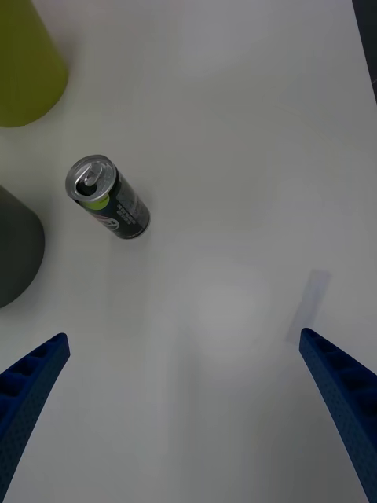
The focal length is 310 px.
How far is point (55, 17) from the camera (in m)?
0.54
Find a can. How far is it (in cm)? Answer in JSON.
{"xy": [98, 185], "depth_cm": 29.2}
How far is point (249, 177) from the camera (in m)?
0.37
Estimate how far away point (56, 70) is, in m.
0.46
